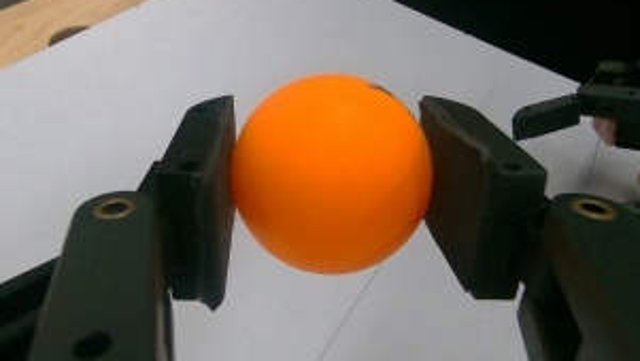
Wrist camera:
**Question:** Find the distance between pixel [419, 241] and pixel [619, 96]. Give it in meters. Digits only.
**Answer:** 0.146

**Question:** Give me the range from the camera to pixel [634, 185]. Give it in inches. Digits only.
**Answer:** 14.1

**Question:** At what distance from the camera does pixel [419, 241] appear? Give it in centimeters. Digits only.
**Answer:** 29.2

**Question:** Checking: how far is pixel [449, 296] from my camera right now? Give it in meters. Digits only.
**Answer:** 0.270

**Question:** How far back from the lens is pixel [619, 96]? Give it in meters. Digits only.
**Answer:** 0.280

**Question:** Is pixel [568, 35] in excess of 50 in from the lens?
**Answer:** no

